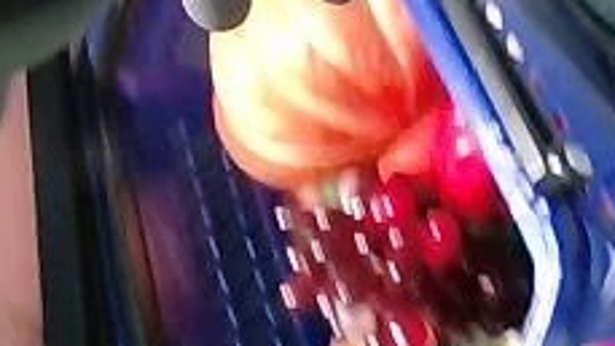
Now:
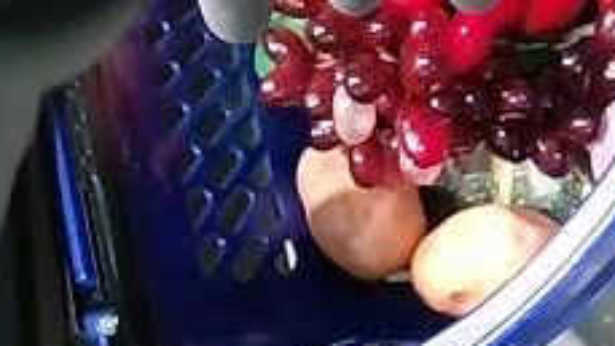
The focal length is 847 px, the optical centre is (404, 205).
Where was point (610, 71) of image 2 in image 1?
hidden
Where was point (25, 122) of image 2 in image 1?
on the gripper
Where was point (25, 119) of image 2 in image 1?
on the gripper
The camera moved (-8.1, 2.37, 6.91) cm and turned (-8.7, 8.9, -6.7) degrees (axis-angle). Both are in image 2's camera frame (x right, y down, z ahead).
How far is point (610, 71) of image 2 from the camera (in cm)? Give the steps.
In image 1: hidden, so can't triangulate
Depth ~ 40.5 cm
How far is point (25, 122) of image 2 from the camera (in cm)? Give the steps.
In image 1: it moves with the camera, so can't triangulate
Depth ~ 5.8 cm
